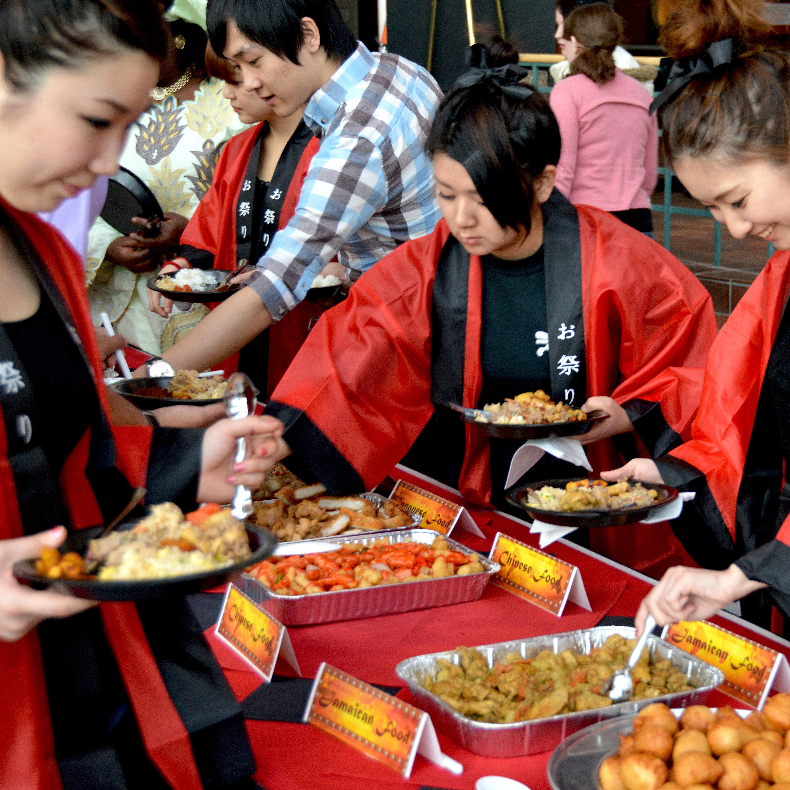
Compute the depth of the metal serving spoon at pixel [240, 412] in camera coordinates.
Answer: about 1.95 m
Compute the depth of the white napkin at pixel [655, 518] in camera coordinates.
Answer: about 2.08 m
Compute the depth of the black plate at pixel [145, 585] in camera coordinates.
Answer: about 1.41 m
